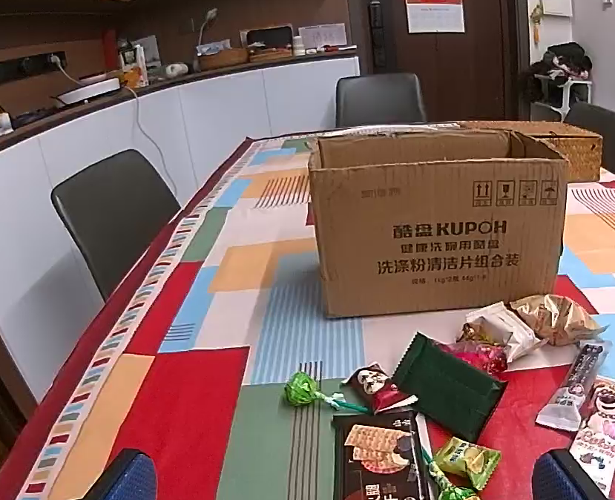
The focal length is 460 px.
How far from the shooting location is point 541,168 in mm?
352

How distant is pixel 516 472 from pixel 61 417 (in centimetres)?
38.3

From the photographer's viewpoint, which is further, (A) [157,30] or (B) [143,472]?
(A) [157,30]

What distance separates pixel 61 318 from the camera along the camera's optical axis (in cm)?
112.7

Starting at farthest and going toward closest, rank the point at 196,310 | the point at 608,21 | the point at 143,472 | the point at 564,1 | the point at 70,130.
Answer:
the point at 564,1, the point at 608,21, the point at 70,130, the point at 196,310, the point at 143,472

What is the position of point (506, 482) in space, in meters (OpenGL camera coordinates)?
(0.126, -0.145, -0.242)

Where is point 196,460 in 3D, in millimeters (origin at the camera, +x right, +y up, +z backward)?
(-84, -150, -301)

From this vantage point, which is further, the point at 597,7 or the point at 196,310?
the point at 597,7

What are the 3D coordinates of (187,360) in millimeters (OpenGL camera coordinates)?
(-115, -102, -414)

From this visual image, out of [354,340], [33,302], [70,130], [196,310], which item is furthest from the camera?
[70,130]

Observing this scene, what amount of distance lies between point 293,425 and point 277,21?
2362 mm

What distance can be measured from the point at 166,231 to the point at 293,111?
158.2 centimetres

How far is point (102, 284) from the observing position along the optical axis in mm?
889

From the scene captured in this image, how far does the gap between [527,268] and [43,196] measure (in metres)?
1.182

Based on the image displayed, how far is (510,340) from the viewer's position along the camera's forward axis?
0.337 m

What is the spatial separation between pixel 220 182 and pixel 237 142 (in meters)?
1.343

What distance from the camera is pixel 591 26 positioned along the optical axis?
1.863 m

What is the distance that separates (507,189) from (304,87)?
6.297 feet

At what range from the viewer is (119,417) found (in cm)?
35.0

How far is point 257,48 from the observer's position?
219.3 centimetres

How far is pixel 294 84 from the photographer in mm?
2122

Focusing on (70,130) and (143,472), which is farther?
(70,130)

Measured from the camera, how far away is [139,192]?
1090mm
